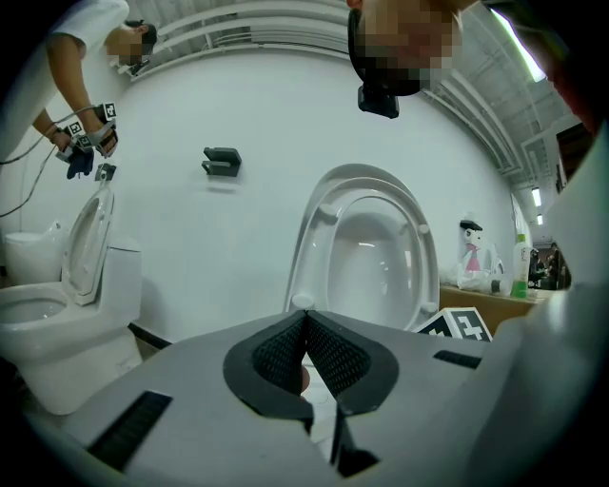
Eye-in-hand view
- Range to the raised seat at pixel (x=366, y=248)? Measure in cm.
- 36.3 cm.
- Range to the surface at (x=340, y=328)? Measure in cm.
- 7.8 cm.
- Range to the surface at (x=267, y=170)? Measure in cm.
- 67.3 cm.
- Range to the surface at (x=270, y=224)? Measure in cm.
- 64.9 cm.
- Range to the surface at (x=282, y=141)? Measure in cm.
- 69.8 cm.
